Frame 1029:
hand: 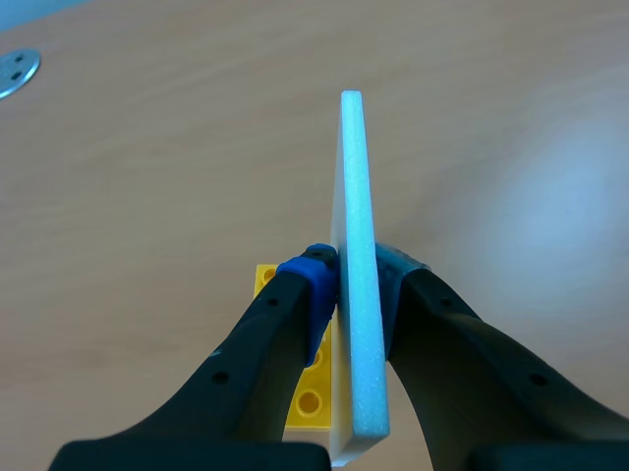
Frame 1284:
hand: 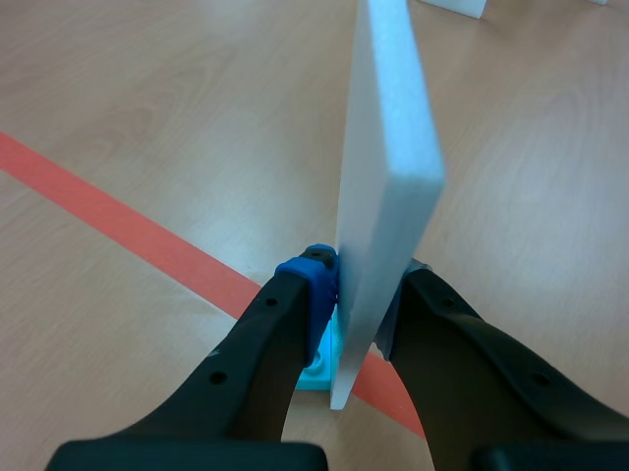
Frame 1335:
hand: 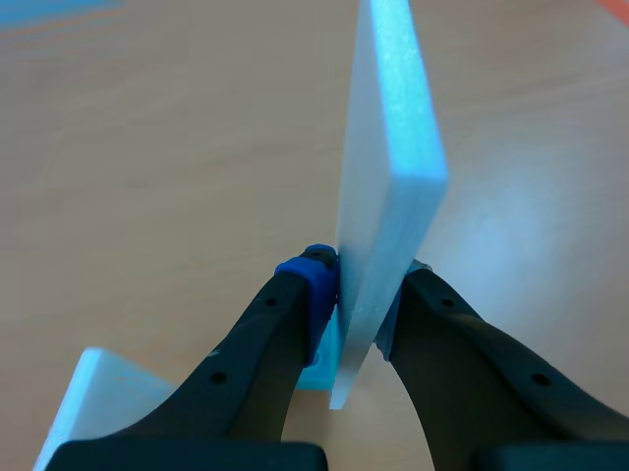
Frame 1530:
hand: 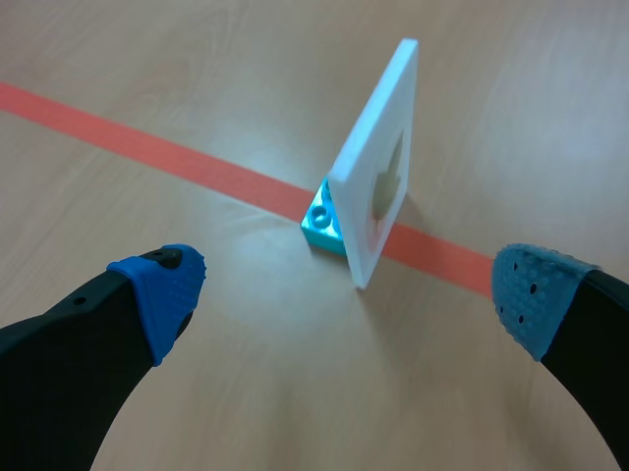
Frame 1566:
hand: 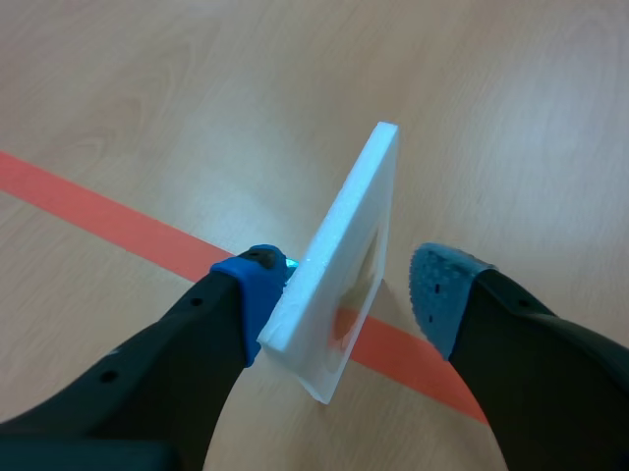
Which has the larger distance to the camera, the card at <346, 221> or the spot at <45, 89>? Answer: The spot at <45, 89>.
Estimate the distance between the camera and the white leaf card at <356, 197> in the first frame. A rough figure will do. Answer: Approximately 10 centimetres.
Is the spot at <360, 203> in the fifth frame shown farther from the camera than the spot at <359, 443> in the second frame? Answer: No.
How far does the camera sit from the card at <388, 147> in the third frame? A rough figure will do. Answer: Approximately 5 centimetres.
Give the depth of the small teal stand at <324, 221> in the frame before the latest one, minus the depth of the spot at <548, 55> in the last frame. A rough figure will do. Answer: -5 centimetres.
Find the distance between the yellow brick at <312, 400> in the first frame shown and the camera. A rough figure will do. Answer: Approximately 15 centimetres.
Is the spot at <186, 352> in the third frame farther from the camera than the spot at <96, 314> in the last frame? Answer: Yes.
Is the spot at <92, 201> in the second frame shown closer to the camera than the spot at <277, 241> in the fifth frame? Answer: No.
